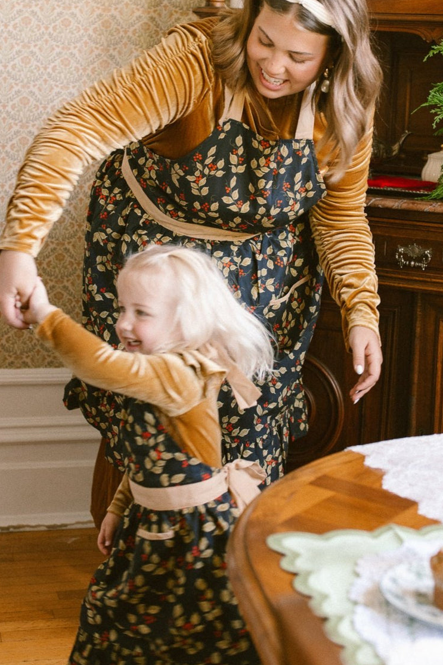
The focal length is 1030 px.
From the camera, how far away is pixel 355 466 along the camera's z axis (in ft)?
4.32

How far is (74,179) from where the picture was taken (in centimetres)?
178

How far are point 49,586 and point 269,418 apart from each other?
0.81 metres

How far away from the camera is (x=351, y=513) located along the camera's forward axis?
3.80 feet

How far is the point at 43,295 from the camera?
1557 millimetres

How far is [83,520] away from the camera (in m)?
2.95

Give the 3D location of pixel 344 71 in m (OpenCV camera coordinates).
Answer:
(0.22, -0.47, 1.87)

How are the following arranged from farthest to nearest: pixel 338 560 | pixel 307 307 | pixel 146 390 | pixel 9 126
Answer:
pixel 9 126
pixel 307 307
pixel 146 390
pixel 338 560

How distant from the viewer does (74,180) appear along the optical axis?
179 cm

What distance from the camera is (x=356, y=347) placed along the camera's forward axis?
1.93 m

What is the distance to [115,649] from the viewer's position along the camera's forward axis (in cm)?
170

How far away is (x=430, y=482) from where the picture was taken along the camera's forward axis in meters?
1.27

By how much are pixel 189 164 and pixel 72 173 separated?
0.27m

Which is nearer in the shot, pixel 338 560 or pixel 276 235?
pixel 338 560

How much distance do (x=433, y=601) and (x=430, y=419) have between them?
5.11ft

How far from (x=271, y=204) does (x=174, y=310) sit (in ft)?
1.50

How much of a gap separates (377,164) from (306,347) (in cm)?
75

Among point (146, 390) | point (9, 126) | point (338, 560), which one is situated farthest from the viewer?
point (9, 126)

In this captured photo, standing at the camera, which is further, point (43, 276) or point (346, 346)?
point (43, 276)

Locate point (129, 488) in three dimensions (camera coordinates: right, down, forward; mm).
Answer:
(-158, 267, 1745)

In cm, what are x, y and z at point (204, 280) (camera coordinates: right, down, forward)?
(-3, -8, 162)

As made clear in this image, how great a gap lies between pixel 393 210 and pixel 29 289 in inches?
42.2
